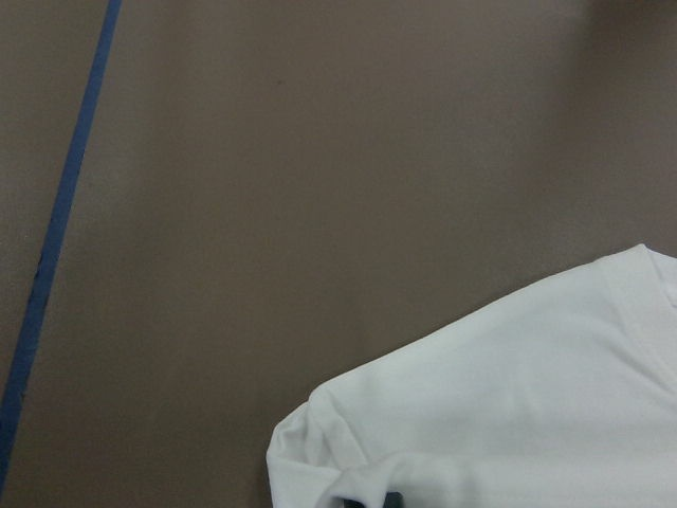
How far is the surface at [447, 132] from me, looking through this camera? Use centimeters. Approx. 29.5 cm
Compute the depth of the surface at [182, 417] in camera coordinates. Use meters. Approx. 0.222 m
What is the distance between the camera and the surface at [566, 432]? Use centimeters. Approx. 21.6 cm
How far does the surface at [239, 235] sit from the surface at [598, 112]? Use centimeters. Approx. 22.8 cm
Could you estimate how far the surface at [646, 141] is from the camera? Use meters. Approx. 0.290 m
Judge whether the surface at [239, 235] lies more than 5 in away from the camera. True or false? True
